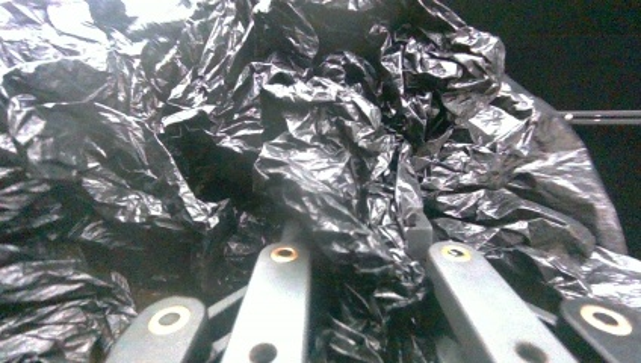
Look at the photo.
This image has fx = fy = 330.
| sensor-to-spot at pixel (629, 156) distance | 98.8 cm |
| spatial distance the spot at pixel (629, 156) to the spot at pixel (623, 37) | 35.4 cm |
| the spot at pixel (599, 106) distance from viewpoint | 99.3 cm |
